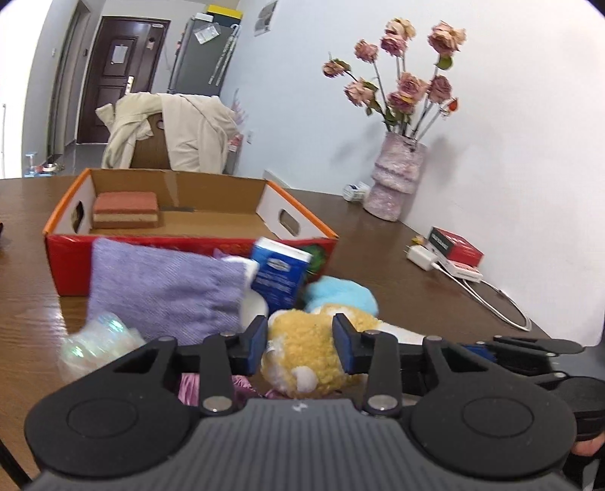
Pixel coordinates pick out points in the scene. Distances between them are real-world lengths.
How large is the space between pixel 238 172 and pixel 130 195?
1632 mm

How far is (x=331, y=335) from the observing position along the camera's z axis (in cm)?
14.0

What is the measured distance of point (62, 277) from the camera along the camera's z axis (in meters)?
0.19

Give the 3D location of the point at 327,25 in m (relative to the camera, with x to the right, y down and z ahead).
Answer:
(0.126, -1.093, 1.035)

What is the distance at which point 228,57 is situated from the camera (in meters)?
2.26

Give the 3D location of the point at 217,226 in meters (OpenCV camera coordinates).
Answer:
(-0.129, -0.040, 0.425)

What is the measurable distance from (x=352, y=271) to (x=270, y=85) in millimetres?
1558

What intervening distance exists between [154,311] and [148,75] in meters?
4.49

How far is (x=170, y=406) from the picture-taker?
5.4 centimetres

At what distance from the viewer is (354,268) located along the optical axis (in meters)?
0.44

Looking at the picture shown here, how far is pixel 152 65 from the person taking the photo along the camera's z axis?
3.04 m

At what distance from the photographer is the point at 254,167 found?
1.69 metres

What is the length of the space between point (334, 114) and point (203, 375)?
114.6 cm

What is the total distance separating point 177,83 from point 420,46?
2.45m

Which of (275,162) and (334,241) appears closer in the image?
(334,241)

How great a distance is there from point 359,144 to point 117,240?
89.5cm

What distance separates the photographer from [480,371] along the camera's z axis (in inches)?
2.64

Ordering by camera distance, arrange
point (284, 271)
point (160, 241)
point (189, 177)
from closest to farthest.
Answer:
point (160, 241), point (284, 271), point (189, 177)

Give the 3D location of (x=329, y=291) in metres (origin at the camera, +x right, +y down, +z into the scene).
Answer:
(0.031, 0.042, 0.303)

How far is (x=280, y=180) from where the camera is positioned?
55.51 inches

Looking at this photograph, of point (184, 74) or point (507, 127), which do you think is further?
point (184, 74)

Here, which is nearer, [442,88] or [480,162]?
[442,88]

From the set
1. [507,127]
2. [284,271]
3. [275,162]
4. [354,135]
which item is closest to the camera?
[284,271]
